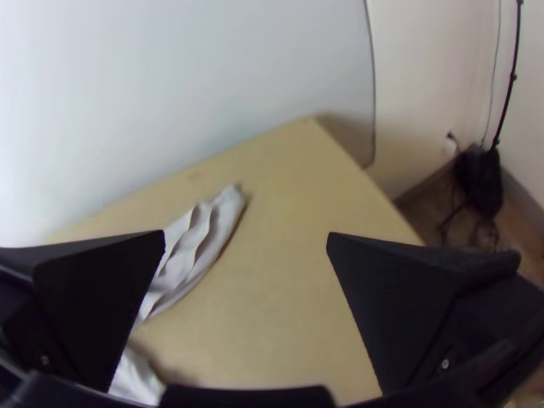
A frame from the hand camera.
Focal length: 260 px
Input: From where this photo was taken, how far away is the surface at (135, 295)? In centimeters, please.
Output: Approximately 7.8 centimeters.
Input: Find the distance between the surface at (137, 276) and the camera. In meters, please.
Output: Looks like 0.080 meters.
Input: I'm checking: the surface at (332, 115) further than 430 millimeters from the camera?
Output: yes
